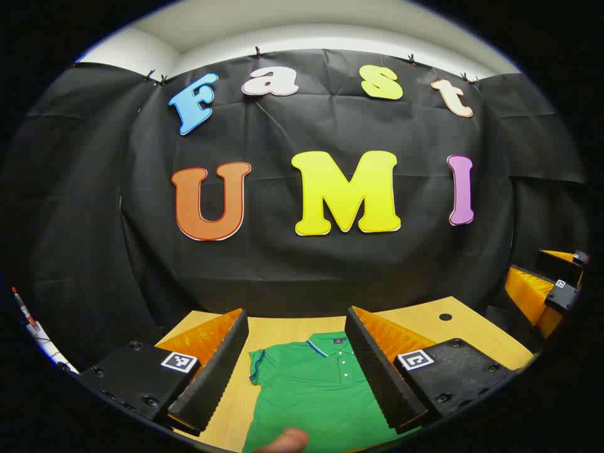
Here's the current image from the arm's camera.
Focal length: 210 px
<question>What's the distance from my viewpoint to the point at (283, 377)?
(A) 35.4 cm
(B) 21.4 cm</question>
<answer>A</answer>
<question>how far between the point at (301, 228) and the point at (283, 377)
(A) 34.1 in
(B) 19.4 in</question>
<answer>B</answer>
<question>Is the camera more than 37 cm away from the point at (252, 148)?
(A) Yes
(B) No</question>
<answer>A</answer>
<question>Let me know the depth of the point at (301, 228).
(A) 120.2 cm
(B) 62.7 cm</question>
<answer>B</answer>
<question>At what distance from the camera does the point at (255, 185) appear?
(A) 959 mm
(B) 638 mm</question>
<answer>B</answer>
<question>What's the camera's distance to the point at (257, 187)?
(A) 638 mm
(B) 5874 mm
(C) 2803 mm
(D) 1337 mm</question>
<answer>A</answer>
